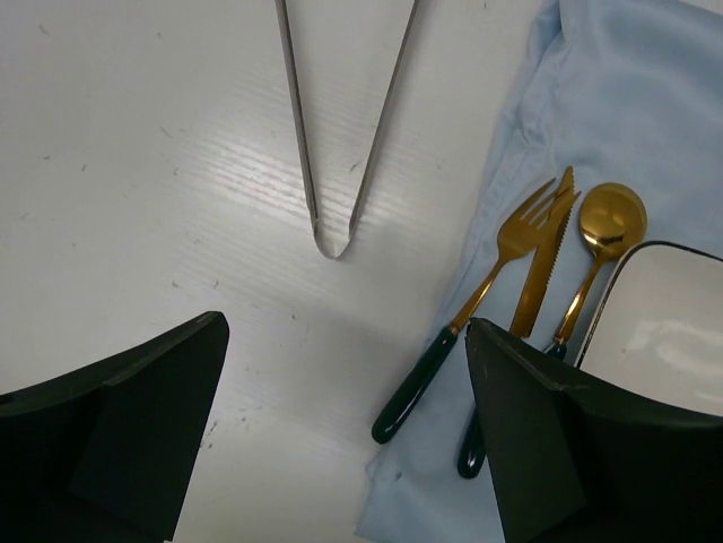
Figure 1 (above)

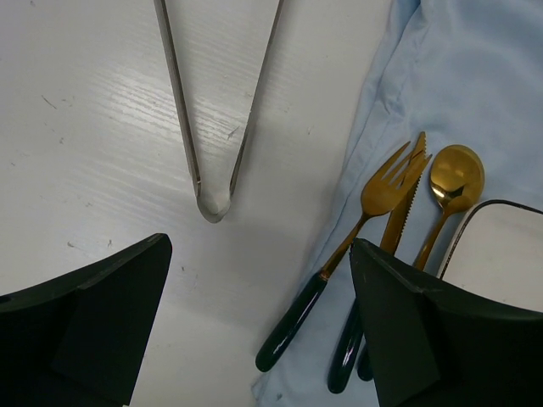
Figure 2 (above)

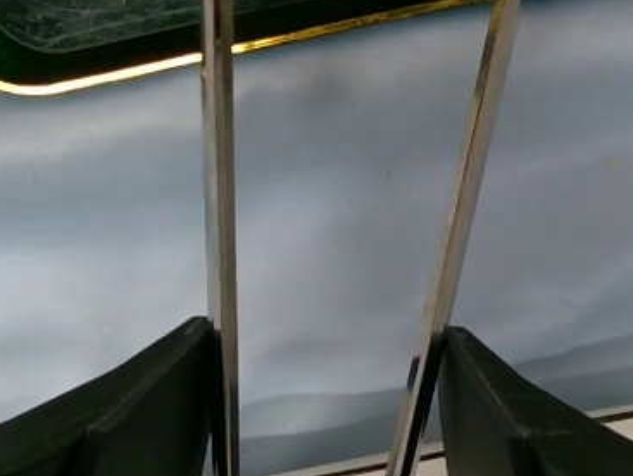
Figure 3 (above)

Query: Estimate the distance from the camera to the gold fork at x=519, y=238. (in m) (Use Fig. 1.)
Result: 0.256 m
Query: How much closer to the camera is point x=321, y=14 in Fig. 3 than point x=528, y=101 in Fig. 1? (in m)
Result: 0.062 m
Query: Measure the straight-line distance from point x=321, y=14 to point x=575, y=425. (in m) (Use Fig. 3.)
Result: 0.134 m
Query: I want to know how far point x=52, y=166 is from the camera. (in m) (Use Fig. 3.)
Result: 0.195 m
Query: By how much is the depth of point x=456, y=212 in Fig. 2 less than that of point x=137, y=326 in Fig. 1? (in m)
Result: 0.049 m
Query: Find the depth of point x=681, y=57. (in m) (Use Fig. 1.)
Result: 0.244 m
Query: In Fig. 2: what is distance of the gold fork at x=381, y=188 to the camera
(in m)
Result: 0.220 m
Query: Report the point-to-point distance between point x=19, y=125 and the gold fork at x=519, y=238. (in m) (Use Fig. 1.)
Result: 0.308 m
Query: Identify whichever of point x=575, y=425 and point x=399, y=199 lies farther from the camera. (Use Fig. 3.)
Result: point x=399, y=199
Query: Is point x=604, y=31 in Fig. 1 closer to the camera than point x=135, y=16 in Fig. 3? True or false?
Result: false
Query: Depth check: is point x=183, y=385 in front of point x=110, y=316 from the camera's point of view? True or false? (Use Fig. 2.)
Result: false
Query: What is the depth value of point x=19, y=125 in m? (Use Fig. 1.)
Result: 0.268 m
